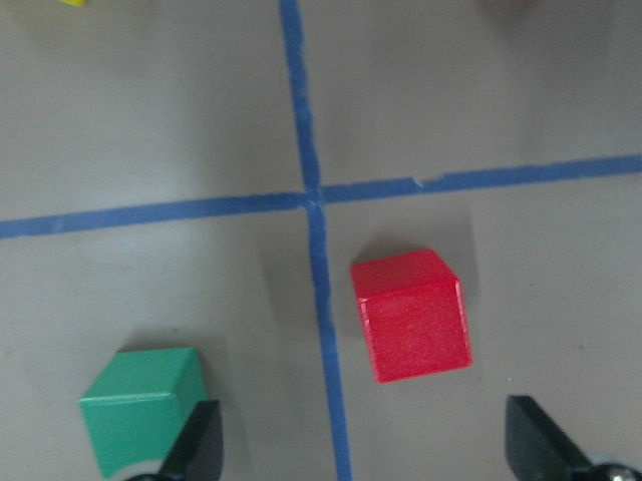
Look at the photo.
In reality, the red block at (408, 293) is 4.9 cm wide.
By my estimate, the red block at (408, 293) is 21.9 cm from the camera.
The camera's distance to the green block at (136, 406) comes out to 23.1 cm.
